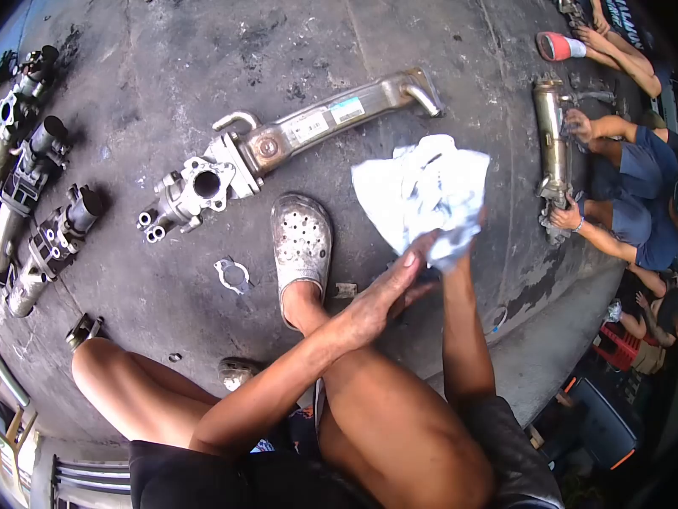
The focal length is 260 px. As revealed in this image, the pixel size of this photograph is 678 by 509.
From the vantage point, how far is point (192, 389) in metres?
0.361

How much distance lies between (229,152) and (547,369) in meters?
1.245

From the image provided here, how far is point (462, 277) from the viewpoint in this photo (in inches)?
12.37

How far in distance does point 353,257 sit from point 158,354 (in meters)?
0.586

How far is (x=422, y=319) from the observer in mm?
724

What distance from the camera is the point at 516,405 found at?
2.108 feet

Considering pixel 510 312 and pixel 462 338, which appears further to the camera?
pixel 510 312

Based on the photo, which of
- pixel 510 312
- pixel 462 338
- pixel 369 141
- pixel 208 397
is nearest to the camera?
pixel 462 338

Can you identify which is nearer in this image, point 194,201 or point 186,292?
point 194,201

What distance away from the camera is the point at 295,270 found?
1.499ft

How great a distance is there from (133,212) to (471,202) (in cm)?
57.0

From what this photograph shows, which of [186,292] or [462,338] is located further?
[186,292]

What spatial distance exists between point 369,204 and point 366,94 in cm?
18.4

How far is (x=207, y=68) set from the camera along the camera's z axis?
1.065ft

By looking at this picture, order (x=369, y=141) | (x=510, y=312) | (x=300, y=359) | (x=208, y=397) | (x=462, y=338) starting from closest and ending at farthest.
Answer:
(x=300, y=359) → (x=462, y=338) → (x=208, y=397) → (x=369, y=141) → (x=510, y=312)

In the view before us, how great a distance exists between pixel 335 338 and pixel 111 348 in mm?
399

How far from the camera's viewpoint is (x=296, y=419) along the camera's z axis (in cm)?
42.8

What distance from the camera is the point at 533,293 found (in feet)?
3.005

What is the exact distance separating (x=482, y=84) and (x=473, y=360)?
1.993 feet

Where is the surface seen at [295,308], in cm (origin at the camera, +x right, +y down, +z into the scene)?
(-7.7, 9.5, 45.0)

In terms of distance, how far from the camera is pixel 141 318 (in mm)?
491

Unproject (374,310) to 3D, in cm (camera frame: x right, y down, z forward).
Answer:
(3.2, 5.0, 22.9)

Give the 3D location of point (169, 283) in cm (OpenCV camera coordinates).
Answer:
(-37.1, 6.1, 48.0)
